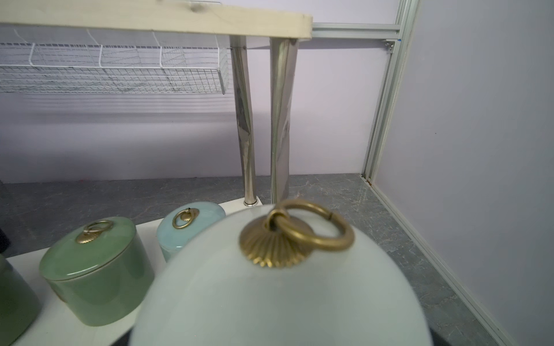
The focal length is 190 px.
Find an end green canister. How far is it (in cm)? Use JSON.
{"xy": [95, 267], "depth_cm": 19.3}
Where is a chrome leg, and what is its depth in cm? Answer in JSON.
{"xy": [283, 47], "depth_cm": 15.3}
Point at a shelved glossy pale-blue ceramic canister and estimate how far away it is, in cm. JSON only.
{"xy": [193, 216], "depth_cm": 23.7}
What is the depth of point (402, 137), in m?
0.513
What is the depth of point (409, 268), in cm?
37.1
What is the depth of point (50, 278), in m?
0.185
